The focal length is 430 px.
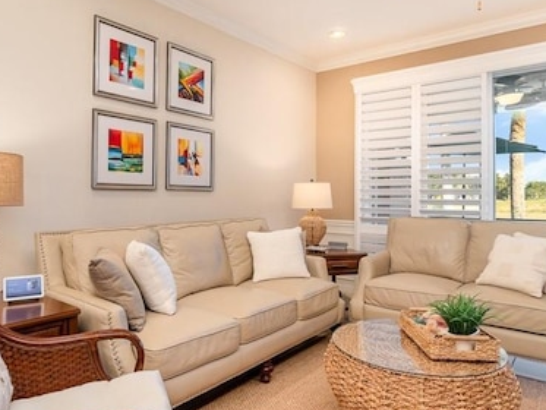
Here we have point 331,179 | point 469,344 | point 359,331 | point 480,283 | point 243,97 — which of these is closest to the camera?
point 469,344

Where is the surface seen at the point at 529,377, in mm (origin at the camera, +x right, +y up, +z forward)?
(1603, -1075, 2936)

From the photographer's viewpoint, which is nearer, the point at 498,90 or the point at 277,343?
the point at 277,343

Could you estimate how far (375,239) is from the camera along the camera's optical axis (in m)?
4.69

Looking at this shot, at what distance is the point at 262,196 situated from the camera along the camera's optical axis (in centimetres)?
438

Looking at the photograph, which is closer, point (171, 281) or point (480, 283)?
point (171, 281)

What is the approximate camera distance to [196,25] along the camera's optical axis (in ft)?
11.6

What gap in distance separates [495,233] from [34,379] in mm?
3216

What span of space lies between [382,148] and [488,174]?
1022mm

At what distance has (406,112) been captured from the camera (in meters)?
4.49

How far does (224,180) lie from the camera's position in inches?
154

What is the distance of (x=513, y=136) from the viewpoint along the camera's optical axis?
415 cm

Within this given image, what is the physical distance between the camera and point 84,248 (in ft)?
7.86

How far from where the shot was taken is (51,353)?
5.41 ft

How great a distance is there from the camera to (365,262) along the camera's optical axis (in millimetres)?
3519

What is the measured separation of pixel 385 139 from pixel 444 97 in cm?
69

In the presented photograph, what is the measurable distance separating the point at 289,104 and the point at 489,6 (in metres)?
2.01

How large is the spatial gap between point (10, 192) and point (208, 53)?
2.23m

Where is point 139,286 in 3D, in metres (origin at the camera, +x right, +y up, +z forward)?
(-0.74, -0.44, 2.34)

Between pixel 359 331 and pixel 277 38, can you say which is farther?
pixel 277 38

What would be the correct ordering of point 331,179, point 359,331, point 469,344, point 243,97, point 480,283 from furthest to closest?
point 331,179 → point 243,97 → point 480,283 → point 359,331 → point 469,344

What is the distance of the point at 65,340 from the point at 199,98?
2.39 m

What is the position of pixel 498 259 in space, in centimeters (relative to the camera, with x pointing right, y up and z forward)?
(153, -36, 312)
